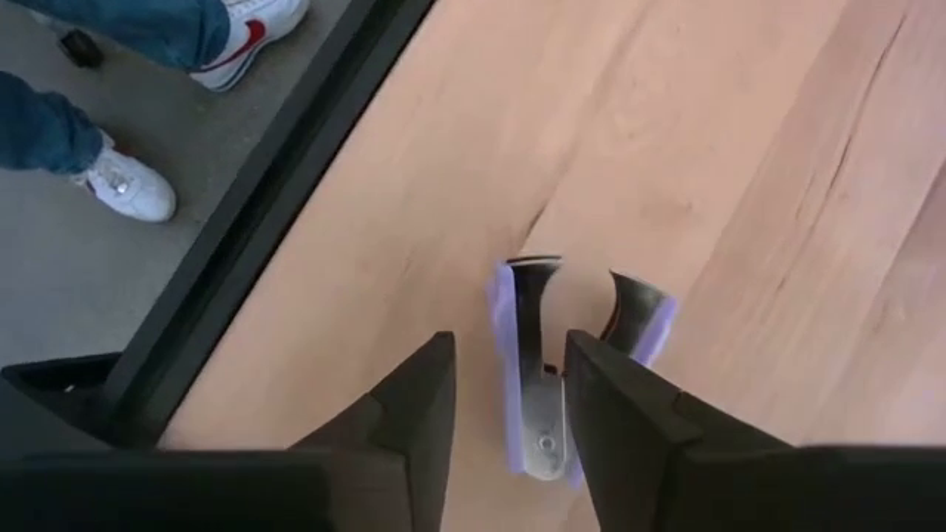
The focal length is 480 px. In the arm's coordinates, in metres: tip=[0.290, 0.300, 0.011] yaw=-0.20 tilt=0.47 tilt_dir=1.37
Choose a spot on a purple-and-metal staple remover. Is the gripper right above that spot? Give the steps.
Purple-and-metal staple remover: pixel (540, 368)
Spot straight below the gripper: (513, 350)
Offset right in the image ≈ 0.007 m
Offset up in the image ≈ -0.005 m
Image right, in the arm's axes = (cos(yaw), sin(yaw)) = (cos(-0.20), sin(-0.20)) = (0.980, -0.199)
Image up, in the arm's axes = (-sin(yaw), cos(yaw)) = (0.199, 0.980)
Move = offset right × image right + offset up × image up = 0.007 × (0.980, -0.199) + (-0.005) × (0.199, 0.980) = (0.006, -0.006) m
Goal = tip + move = (0.290, 0.300) + (0.006, -0.006) = (0.296, 0.294) m
Distance to move = √(0.006² + (-0.006)²) = 0.008 m
Lined up (within 0.02 m)? 0.008 < 0.02, so yes
